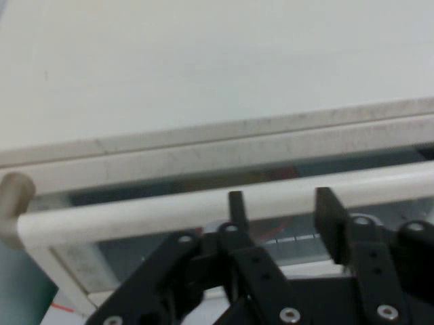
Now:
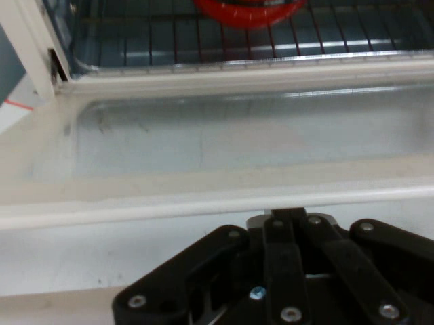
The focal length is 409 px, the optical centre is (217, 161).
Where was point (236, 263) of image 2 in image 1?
moved
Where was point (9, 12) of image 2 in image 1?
[62, 278]
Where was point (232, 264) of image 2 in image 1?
moved
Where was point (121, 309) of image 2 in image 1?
on the gripper
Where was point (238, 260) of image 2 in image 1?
moved
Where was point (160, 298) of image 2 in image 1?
on the gripper
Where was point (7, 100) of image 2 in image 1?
[52, 303]
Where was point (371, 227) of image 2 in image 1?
on the gripper
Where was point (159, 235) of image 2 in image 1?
out of view
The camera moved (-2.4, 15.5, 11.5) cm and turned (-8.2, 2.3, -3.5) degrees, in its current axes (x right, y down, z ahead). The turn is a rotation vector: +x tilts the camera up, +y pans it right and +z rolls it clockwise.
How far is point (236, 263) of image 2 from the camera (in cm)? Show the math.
Same point in image 1: it moved, so can't triangulate
Depth ≈ 13.7 cm
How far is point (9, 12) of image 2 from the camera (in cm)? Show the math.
Same point in image 1: (62, 278)
Lens distortion: small
Without the rotation = (62, 278) rotated by (8.2, -2.3, 3.5) degrees = (43, 208)
Disparity in y = 208 - 12 = 196 px
Pixels from centre = 208 - 161 = 47 px
Depth = (focal length · move down - pixels from centre · move ahead) / disparity = (409 · 15.5 - 47 · 11.5) / 196 = (6339.5 - 540.5) / 196 = 5799 / 196 = 29.6 cm
